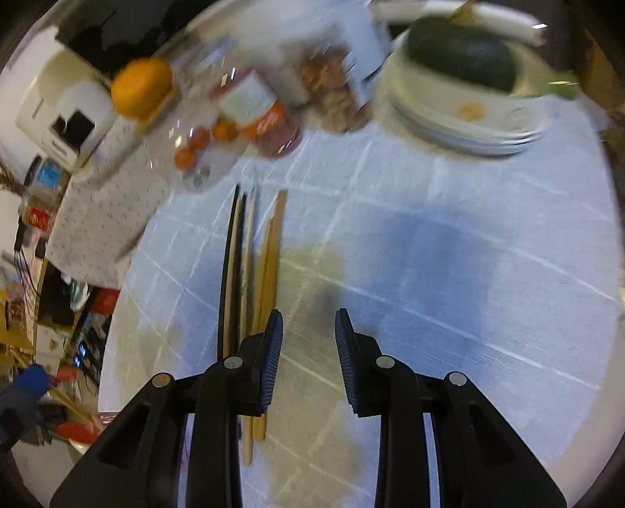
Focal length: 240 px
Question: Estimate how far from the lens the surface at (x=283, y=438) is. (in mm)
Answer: about 157 mm

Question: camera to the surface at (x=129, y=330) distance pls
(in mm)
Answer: about 285 mm

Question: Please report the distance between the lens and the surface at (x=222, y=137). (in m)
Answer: about 0.294 m

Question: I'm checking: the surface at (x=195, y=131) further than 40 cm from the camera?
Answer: no

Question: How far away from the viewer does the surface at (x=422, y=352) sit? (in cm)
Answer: about 14.0 cm

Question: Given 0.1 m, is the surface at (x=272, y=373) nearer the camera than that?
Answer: yes

